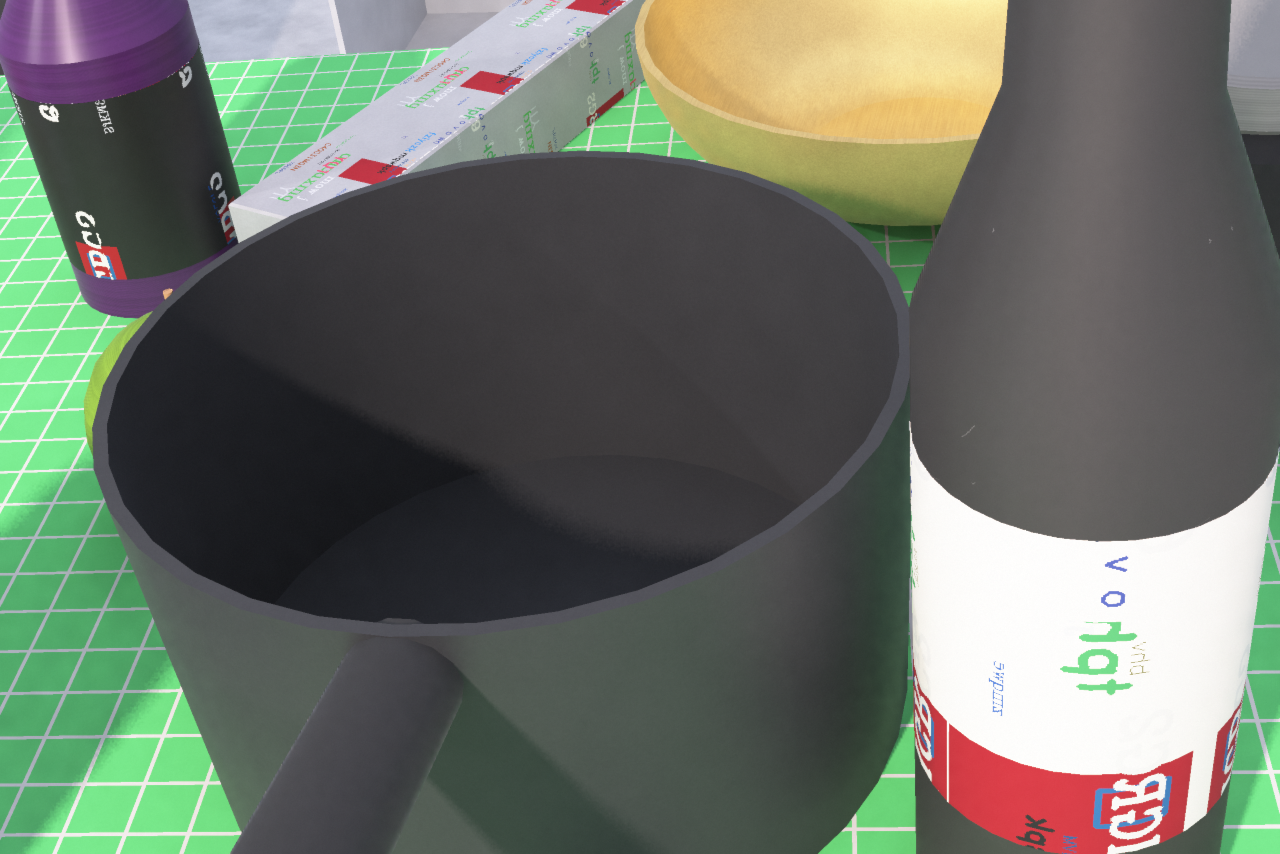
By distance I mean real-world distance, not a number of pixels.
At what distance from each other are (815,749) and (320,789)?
0.399 ft

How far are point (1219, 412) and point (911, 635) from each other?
0.562 ft

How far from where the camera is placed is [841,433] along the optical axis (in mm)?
426

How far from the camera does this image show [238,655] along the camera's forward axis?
32.4 centimetres

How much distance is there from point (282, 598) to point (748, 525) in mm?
121

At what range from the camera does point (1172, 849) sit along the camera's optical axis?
0.322 m

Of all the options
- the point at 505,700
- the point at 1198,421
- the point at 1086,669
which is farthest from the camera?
the point at 505,700

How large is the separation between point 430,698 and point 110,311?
1.062ft

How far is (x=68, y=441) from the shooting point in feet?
1.717

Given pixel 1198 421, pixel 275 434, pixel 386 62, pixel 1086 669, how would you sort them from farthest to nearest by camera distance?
pixel 386 62
pixel 275 434
pixel 1086 669
pixel 1198 421

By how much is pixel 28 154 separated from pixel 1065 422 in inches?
20.54

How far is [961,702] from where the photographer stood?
0.311 metres

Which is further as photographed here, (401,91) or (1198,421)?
(401,91)

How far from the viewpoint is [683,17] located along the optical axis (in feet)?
2.022

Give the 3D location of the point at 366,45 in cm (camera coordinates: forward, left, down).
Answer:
(175.4, 27.1, -37.9)

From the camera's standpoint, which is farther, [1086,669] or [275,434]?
[275,434]

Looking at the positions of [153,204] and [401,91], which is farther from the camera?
[401,91]

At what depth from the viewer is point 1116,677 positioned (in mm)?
291

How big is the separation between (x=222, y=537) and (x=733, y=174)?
5.89 inches

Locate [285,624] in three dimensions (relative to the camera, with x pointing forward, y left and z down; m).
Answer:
(0.309, 0.062, 0.034)

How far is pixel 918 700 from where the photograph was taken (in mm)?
331

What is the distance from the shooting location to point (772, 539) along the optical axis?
312mm

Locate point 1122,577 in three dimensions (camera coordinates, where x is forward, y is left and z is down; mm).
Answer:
(277, -76, 24)
